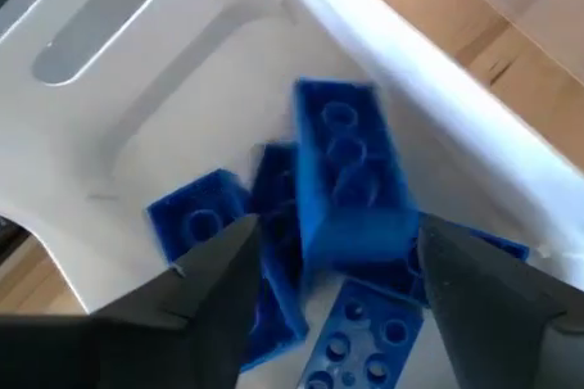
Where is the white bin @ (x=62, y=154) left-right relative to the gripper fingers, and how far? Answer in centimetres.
left by 11.5
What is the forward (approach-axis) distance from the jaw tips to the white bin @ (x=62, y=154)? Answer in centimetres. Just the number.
7.0
